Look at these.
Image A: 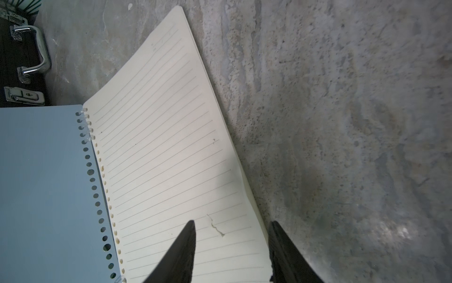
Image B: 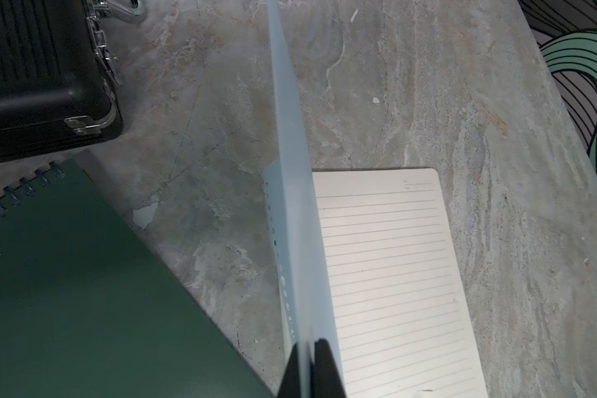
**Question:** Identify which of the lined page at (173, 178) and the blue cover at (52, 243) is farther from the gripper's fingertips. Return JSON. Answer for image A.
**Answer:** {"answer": "blue cover"}

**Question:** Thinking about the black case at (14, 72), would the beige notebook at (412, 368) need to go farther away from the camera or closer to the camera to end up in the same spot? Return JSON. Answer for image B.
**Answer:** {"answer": "closer"}

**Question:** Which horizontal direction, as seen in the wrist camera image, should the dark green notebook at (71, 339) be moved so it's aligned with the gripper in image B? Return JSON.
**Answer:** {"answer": "right"}

